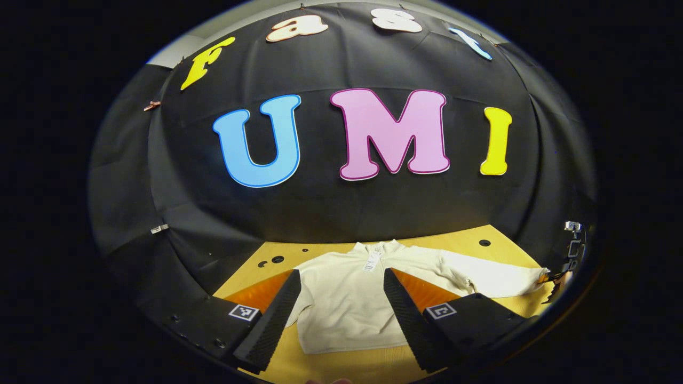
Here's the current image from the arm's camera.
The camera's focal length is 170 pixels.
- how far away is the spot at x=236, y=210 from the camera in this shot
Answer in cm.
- 59.9 centimetres
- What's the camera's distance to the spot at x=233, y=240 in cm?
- 66.1 centimetres
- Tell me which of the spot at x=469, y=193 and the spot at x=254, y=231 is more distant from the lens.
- the spot at x=254, y=231
